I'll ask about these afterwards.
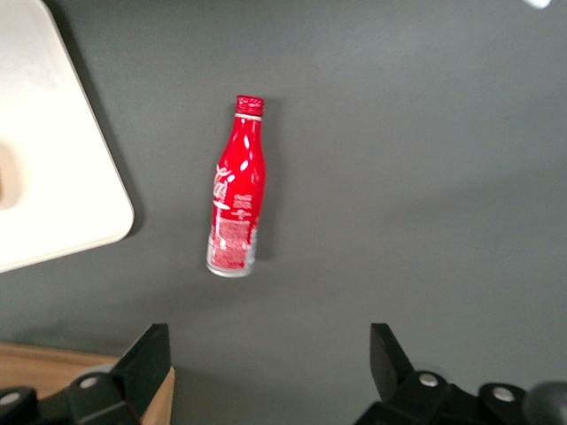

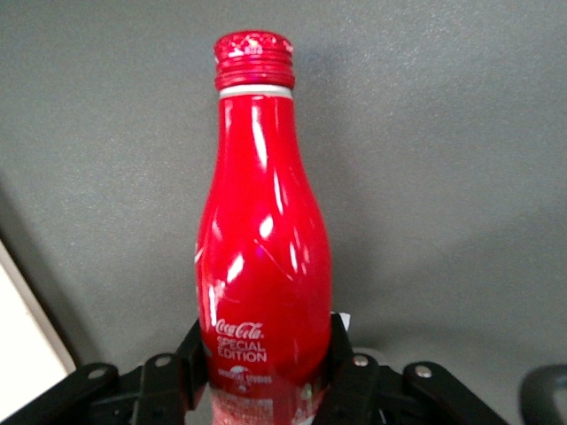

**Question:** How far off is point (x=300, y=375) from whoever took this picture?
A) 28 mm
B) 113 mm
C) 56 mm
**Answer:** B)

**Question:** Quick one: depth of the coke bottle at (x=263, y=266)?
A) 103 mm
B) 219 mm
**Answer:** A)

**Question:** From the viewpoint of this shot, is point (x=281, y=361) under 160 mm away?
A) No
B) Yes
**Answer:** B)

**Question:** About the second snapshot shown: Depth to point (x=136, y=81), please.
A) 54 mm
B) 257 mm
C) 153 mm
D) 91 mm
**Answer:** C)

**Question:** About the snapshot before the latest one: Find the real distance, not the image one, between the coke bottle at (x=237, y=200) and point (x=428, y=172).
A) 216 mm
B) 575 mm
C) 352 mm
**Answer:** A)

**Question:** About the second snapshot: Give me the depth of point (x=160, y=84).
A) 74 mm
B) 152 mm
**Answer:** B)

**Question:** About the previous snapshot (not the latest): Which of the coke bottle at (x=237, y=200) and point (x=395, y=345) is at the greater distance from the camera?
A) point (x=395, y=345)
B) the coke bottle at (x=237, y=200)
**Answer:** B)

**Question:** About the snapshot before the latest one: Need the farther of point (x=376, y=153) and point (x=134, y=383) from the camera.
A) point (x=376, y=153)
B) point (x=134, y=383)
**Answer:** A)

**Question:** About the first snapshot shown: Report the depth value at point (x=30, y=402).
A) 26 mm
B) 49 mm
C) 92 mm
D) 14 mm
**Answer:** C)

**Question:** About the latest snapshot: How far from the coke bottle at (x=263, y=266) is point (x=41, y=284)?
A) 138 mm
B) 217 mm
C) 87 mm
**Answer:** A)

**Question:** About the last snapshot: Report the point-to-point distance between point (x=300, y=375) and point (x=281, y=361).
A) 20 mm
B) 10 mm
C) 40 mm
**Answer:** B)

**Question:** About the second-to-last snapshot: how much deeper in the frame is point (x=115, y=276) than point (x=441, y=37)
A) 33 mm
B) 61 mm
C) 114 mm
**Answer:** B)

